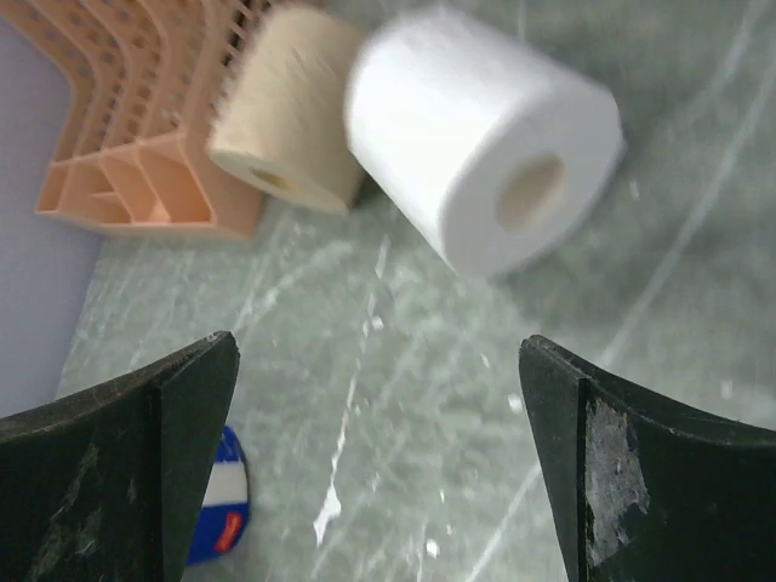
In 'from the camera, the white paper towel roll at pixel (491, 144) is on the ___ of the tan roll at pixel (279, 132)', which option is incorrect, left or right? left
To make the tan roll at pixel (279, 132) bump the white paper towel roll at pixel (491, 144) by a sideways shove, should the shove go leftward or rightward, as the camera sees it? rightward
